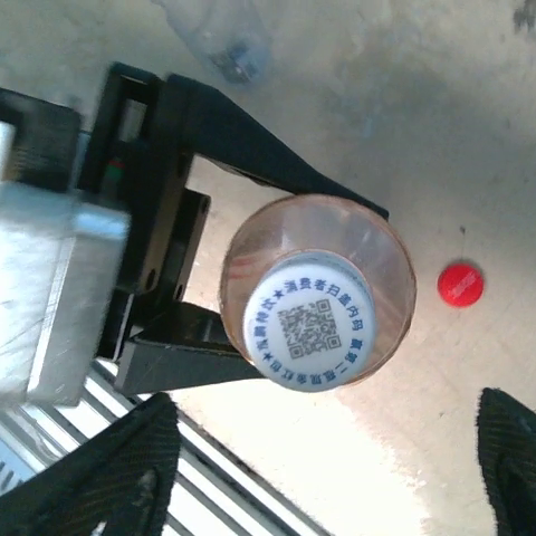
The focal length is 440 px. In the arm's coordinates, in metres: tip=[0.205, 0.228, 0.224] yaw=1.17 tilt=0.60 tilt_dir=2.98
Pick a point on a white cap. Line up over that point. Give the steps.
White cap: at (310, 318)
Where the gripper would land: (381, 340)
Gap right in the picture ~ -0.003 m
Gap up in the picture ~ 0.020 m
Picture right, in the arm's axes = (cos(yaw), sin(yaw)) = (cos(1.17), sin(1.17)) = (0.390, 0.921)
Picture up, in the arm's axes = (-sin(yaw), cos(yaw)) = (-0.921, 0.390)
Move = gap right * picture right + gap up * picture up = -0.003 * (0.390, 0.921) + 0.020 * (-0.921, 0.390) = (-0.020, 0.005) m
Target = tip + move = (0.205, 0.228) + (-0.020, 0.005) = (0.185, 0.233) m
Distance to move = sqrt((-0.020)**2 + 0.005**2) = 0.021 m
Lined up before moving (within 0.02 m)? 0.021 >= 0.02, so no
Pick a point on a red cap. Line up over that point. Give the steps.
Red cap: at (461, 284)
Where the gripper would land: (381, 340)
Gap right in the picture ~ 0.055 m
Gap up in the picture ~ 0.039 m
Picture right, in the arm's axes = (cos(yaw), sin(yaw)) = (cos(1.17), sin(1.17)) = (0.390, 0.921)
Picture up, in the arm's axes = (-sin(yaw), cos(yaw)) = (-0.921, 0.390)
Move = gap right * picture right + gap up * picture up = 0.055 * (0.390, 0.921) + 0.039 * (-0.921, 0.390) = (-0.014, 0.066) m
Target = tip + move = (0.205, 0.228) + (-0.014, 0.066) = (0.191, 0.294) m
Distance to move = sqrt((-0.014)**2 + 0.066**2) = 0.067 m
Lined up before moving (within 0.02 m)? 0.067 >= 0.02, so no
